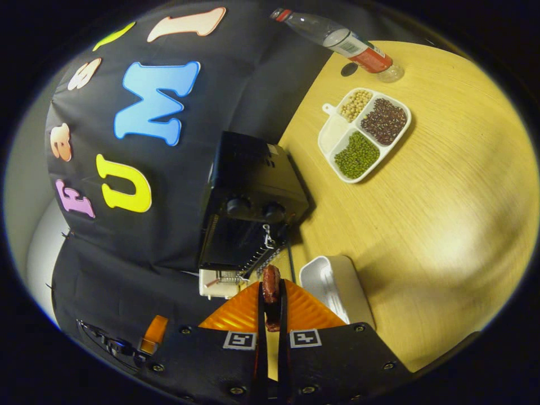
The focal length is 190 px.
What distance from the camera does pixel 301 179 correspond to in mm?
386

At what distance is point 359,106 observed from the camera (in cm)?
21.5

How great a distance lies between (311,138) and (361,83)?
0.593 ft

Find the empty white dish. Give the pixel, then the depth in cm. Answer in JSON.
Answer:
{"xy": [336, 287], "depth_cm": 17.1}

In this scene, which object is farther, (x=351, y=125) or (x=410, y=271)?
(x=351, y=125)

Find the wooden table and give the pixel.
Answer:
(442, 214)

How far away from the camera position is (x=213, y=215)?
0.966ft

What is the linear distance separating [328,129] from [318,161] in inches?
2.97

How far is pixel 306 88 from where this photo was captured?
0.400m

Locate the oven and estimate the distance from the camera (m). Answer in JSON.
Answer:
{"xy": [251, 203], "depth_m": 0.284}

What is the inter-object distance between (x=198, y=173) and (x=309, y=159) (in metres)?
0.431

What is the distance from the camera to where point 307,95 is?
0.406m

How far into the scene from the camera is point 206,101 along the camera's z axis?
1.442ft

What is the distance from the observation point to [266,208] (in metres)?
0.294

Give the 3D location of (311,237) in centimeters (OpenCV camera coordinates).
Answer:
(7.6, 7.3, 31.8)

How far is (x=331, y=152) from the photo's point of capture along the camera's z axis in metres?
0.275

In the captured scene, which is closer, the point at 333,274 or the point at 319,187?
the point at 333,274

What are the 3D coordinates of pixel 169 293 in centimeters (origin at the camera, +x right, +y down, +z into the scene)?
(-64.4, 65.6, 88.0)

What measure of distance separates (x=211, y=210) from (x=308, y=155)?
0.237m

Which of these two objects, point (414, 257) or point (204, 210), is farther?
point (204, 210)

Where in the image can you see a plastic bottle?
(352,43)
